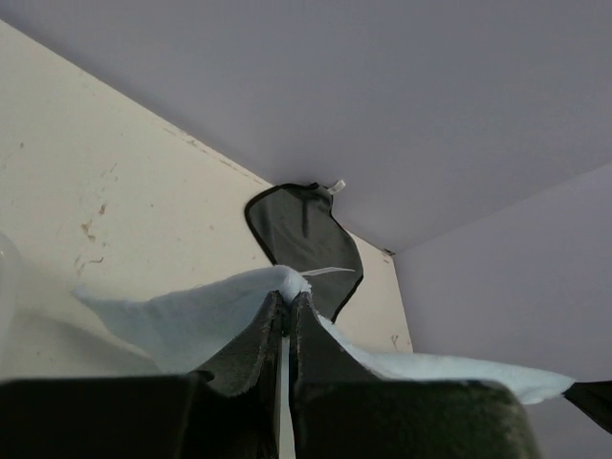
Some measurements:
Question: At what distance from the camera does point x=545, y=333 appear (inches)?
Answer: 32.8 in

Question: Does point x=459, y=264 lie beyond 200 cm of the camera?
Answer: no

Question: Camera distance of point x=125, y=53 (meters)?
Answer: 0.503 m

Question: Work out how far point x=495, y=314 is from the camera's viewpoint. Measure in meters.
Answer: 0.910 m

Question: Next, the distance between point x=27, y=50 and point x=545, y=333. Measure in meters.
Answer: 1.053 m

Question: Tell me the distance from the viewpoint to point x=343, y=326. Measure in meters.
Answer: 0.746 m

